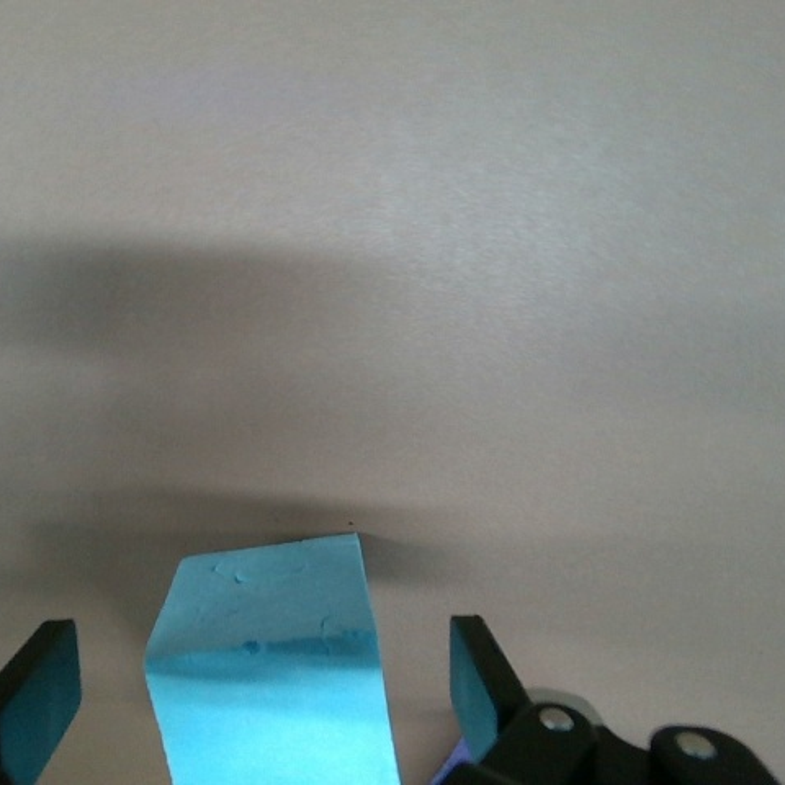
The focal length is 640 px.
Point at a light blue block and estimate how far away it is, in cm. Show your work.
Position in the image: (264, 669)
Edge pixels: (150, 691), (378, 658)
Span in pixels = sqrt((378 - 150)^2 + (691 - 658)^2) = 230 px
True span: about 5.7 cm
Depth = focal length * true span / span in pixels = 640 * 5.7 / 230 = 15.9 cm
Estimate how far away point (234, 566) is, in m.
0.196
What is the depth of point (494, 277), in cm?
19.3
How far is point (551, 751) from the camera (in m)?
0.096
